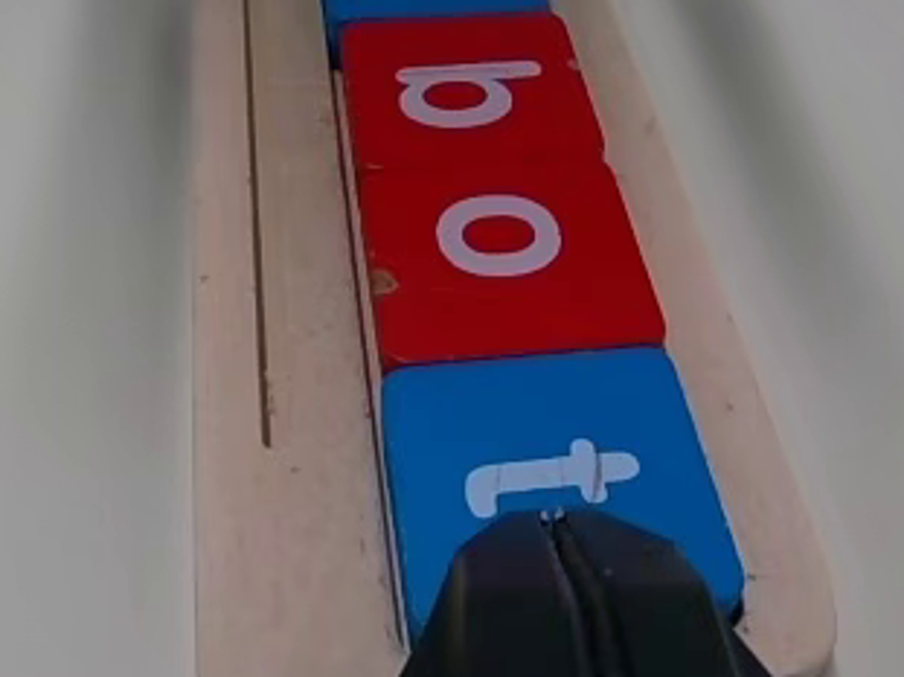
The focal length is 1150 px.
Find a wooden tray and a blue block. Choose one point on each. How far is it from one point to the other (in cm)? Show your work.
Wooden tray: pixel (300, 652), depth ≈ 11.2 cm
Blue block: pixel (585, 419), depth ≈ 11.7 cm
Difference in the image plane ≈ 3.6 cm
Depth difference = 11.7 − 11.2 = 0.5 cm
Total distance = √(difference in the image plane² + depth difference²) = √(3.6² + 0.5²) = 3.6 cm
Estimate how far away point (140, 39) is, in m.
0.18
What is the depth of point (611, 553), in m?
0.08
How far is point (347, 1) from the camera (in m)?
0.17
